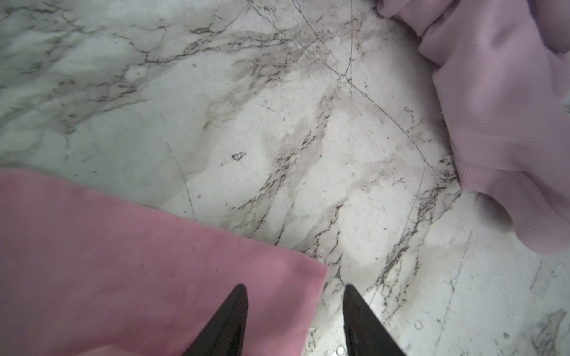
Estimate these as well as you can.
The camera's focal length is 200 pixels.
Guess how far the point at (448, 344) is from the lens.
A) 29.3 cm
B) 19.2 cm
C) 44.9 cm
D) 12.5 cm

D

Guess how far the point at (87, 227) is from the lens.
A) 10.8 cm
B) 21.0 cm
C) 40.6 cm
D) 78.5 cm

A

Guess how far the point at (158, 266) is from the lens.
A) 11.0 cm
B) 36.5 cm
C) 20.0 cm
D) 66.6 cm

A

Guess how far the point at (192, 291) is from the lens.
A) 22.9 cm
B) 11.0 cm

B

